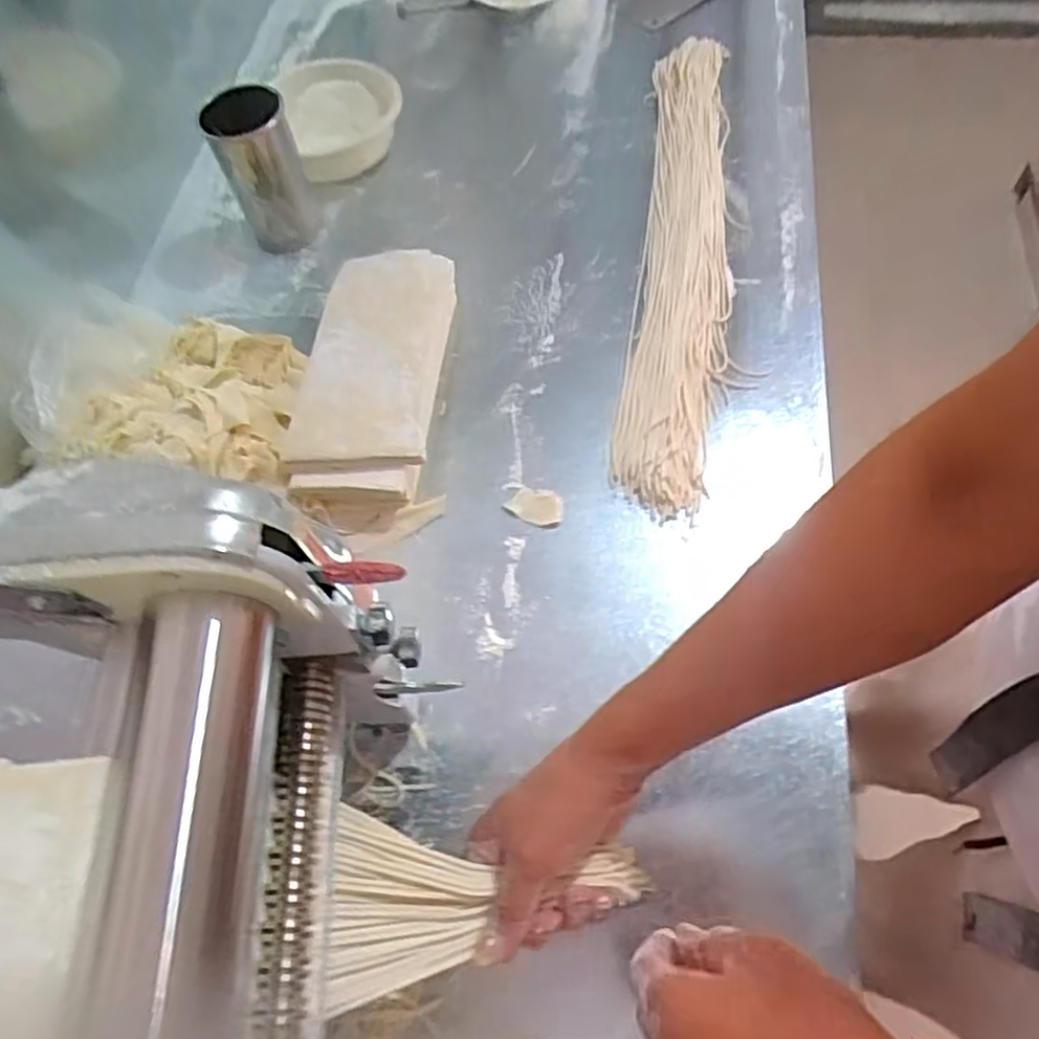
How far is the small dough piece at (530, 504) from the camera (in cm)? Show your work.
Edges: (502, 505), (564, 512)
Actual span ≈ 5.9 cm
Span in pixels = √((564 − 502)² + (512 − 505)²) = 62 px
Focal length ≈ 750 px
Depth = focal length × actual span ÷ span in pixels = 750 × 5.9 ÷ 62 = 71.4 cm
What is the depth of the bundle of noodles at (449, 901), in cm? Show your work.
Edges: (331, 888), (648, 888)
Actual span ≈ 19.6 cm
Span in pixels = 648 − 331 = 317 px
Depth = focal length × actual span ÷ span in pixels = 750 × 19.6 ÷ 317 = 46.4 cm
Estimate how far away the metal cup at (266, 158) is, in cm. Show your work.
Edges: (227, 88), (306, 246)
Actual span ≈ 20.2 cm
Span in pixels = √((306 − 227)² + (246 − 88)²) = 177 px
Depth = focal length × actual span ÷ span in pixels = 750 × 20.2 ÷ 177 = 85.6 cm
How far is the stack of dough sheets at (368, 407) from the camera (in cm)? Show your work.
Edges: (412, 249), (333, 526)
Actual span ≈ 29.3 cm
Span in pixels = √((412 − 333)² + (526 − 249)²) = 288 px
Depth = focal length × actual span ÷ span in pixels = 750 × 29.3 ÷ 288 = 76.3 cm
